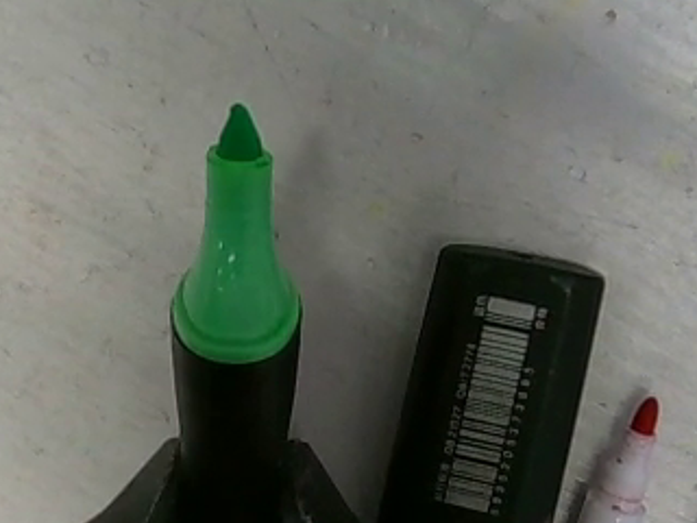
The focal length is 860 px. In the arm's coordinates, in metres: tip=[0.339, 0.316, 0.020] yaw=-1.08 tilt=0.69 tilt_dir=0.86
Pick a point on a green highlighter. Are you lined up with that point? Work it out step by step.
Green highlighter: pixel (238, 312)
Going straight down, the gripper lands at: (238, 462)
Error right in the picture: about 0.013 m
Error up in the picture: about 0.034 m
Picture right, in the arm's axes = (cos(yaw), sin(yaw)) = (cos(-1.08), sin(-1.08)) = (0.471, -0.882)
Picture up, in the arm's axes = (-sin(yaw), cos(yaw)) = (0.882, 0.471)
Move = error right * picture right + error up * picture up = 0.013 * (0.471, -0.882) + 0.034 * (0.882, 0.471) = (0.036, 0.005) m
Goal = tip + move = (0.339, 0.316) + (0.036, 0.005) = (0.375, 0.321) m
Length of the move = sqrt(0.036^2 + 0.005^2) = 0.036 m
Lined up (within 0.02 m)? 0.036 >= 0.02, so no
